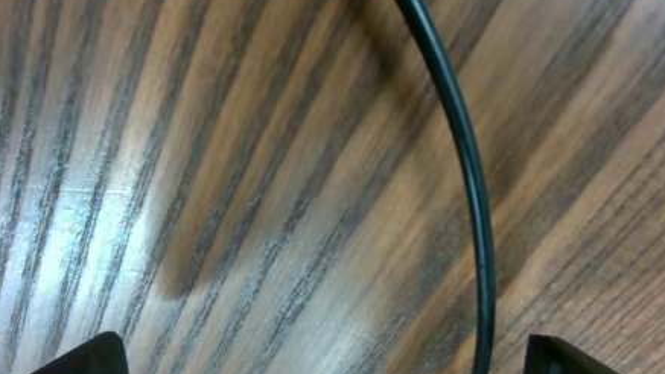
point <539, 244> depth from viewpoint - 99 millimeters
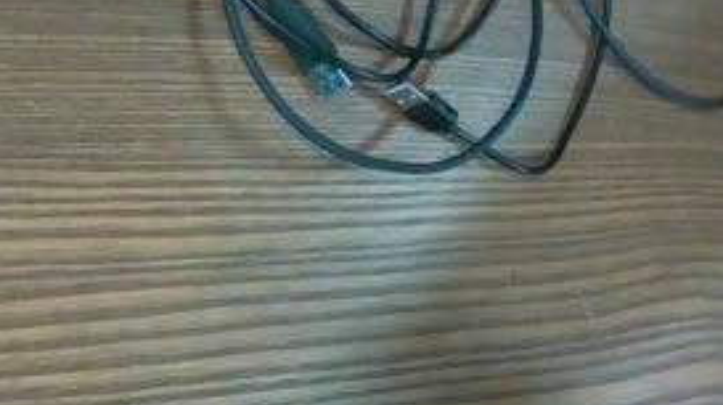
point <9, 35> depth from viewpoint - 262 millimeters
